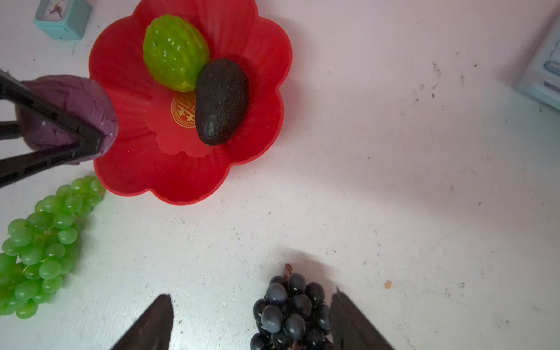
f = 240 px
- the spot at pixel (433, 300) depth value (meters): 0.251
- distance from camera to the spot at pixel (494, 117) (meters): 0.284
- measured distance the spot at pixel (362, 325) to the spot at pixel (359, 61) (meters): 0.293
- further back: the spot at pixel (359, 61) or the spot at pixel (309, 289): spot at pixel (359, 61)
